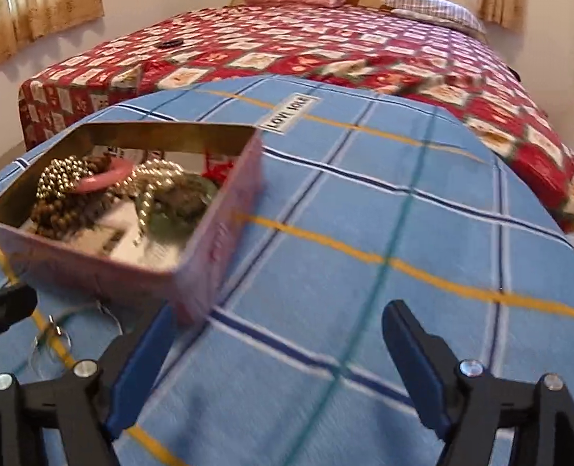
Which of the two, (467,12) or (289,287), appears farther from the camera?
(467,12)

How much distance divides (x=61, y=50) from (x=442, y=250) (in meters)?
2.308

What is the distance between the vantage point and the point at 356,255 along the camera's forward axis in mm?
197

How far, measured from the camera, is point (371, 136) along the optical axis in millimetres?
298

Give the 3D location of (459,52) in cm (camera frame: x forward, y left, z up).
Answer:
(80.4, -57.0, 58.0)

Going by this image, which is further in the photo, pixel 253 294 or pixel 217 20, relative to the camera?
pixel 217 20

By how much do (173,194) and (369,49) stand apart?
71.7 cm

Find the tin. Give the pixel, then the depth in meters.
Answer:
[182, 276], 0.140 meters

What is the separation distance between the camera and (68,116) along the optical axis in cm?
70.9

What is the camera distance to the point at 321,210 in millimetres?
230

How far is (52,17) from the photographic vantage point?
1.171m

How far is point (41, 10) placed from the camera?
41.91 inches

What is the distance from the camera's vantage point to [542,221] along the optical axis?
0.661ft

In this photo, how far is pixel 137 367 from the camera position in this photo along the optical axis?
0.078 m

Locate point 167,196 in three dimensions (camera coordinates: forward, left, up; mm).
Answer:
(190, 75, 23)

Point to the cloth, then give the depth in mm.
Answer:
[390,281], 180 mm

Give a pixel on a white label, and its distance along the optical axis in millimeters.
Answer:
(292,112), 337 millimeters

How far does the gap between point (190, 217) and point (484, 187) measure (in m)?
0.236

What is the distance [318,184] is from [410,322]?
169 millimetres

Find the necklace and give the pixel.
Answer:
(52, 333)
